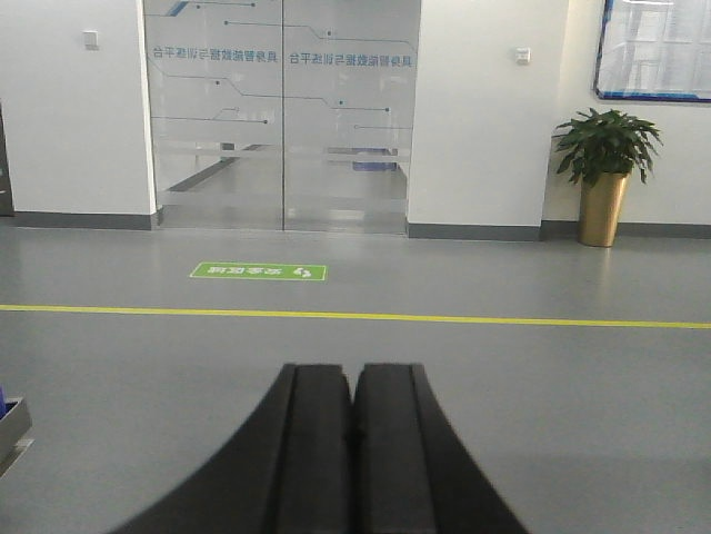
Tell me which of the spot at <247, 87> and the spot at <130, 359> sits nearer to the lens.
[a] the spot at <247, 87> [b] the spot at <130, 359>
[b] the spot at <130, 359>

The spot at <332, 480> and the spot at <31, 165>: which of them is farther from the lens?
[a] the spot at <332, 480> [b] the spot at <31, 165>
[b] the spot at <31, 165>

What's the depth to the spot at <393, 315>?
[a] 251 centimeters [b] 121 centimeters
[a] 251 centimeters

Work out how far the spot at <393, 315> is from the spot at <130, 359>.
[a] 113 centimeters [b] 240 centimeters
[a] 113 centimeters

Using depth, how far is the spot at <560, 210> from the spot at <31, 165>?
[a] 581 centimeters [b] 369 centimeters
[b] 369 centimeters

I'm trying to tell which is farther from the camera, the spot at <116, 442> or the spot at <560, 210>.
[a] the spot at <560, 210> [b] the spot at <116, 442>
[a] the spot at <560, 210>

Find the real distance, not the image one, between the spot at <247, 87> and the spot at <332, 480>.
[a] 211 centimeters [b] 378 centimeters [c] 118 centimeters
[b] 378 centimeters

